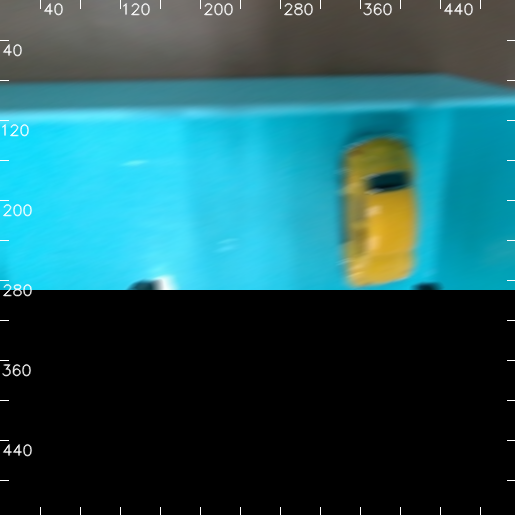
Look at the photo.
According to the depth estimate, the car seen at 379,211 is 10.2 inches from the camera.
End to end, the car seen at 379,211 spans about 3.8 inches.
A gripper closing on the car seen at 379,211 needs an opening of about 1.8 inches.
